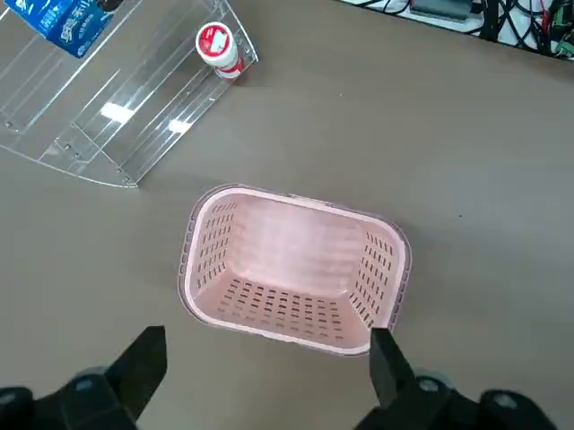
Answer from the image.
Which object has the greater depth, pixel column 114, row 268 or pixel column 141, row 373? pixel column 114, row 268
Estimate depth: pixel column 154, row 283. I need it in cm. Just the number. 65.4
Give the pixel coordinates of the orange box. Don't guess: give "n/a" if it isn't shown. n/a
